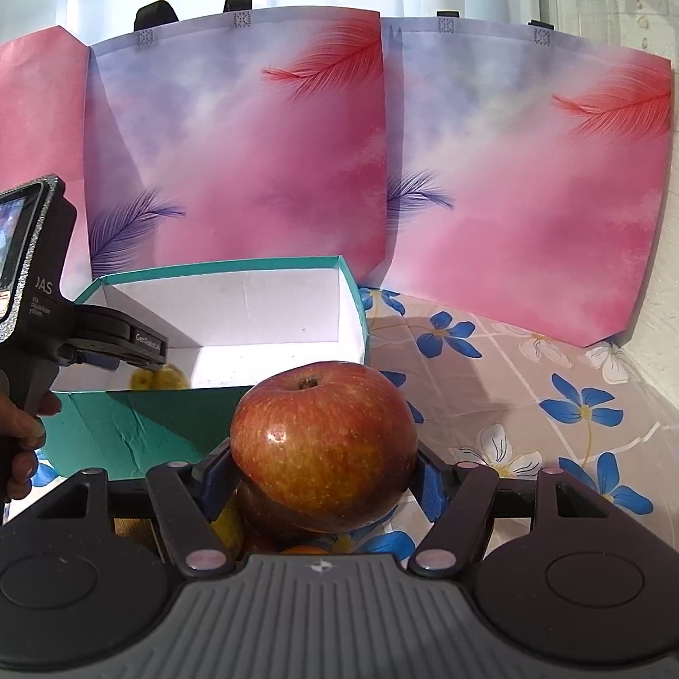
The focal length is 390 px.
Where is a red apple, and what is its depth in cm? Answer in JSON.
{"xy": [323, 439], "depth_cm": 9.9}
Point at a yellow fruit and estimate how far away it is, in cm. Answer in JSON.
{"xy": [227, 526], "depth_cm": 22.7}
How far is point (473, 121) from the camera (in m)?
0.40
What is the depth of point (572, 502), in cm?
7.1
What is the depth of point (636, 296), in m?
0.36
